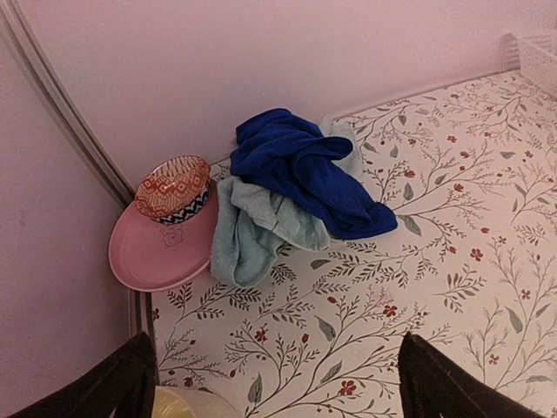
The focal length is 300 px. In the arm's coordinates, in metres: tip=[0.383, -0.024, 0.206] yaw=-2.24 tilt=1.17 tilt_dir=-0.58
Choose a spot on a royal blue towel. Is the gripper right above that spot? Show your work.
Royal blue towel: pixel (285, 156)
Where the gripper would land: (321, 394)
Error right in the picture ≈ -0.016 m
Error up in the picture ≈ 0.250 m
Picture right, in the arm's axes = (cos(yaw), sin(yaw)) = (cos(-2.24), sin(-2.24)) = (-0.620, -0.784)
Picture up, in the arm's axes = (-sin(yaw), cos(yaw)) = (0.784, -0.620)
Move = error right · picture right + error up · picture up = -0.016 · (-0.620, -0.784) + 0.250 · (0.784, -0.620) = (0.206, -0.142) m
Target = tip + move = (0.383, -0.024) + (0.206, -0.142) = (0.589, -0.166) m
Distance to move = √(0.206² + (-0.142)²) = 0.250 m
Lined up (within 0.02 m)? 0.250 ≥ 0.02, so no
